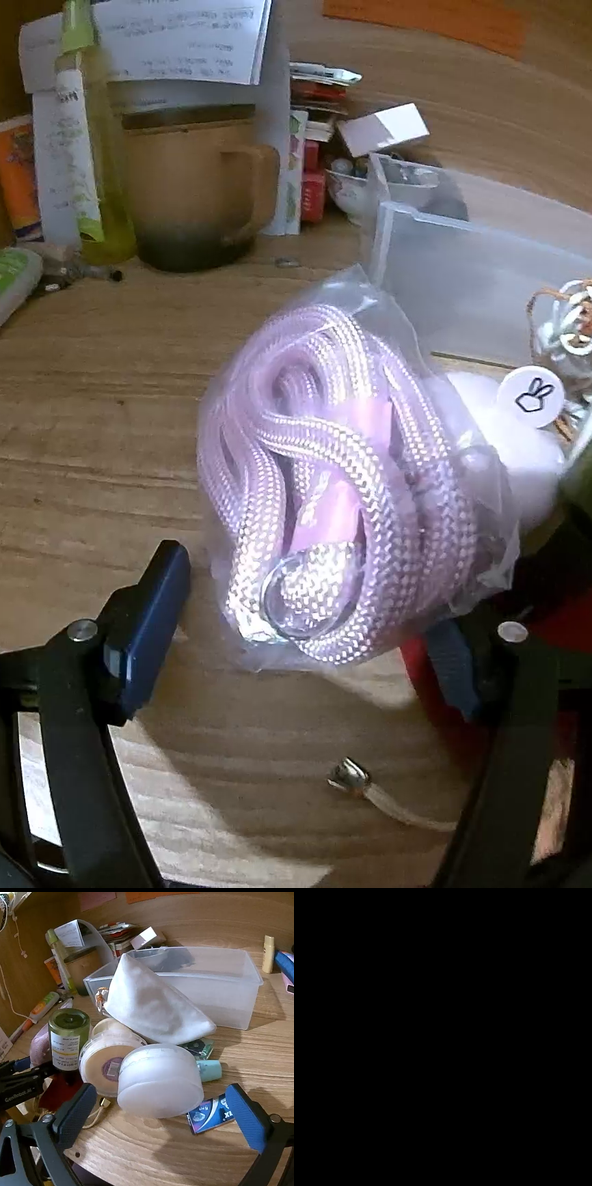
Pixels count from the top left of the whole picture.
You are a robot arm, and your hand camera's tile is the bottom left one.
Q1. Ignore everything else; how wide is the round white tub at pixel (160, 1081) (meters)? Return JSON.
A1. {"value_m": 0.058}

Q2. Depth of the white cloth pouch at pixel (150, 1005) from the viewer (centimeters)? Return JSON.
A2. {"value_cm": 13.6}

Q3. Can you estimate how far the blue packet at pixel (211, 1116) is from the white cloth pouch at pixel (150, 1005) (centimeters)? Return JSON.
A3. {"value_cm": 11.0}

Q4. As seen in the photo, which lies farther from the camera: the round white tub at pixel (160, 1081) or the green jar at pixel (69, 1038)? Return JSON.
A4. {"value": "green jar"}

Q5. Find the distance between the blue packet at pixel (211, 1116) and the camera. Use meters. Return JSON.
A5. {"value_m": 0.116}

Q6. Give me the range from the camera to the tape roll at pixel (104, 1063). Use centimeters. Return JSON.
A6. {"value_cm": 12.4}

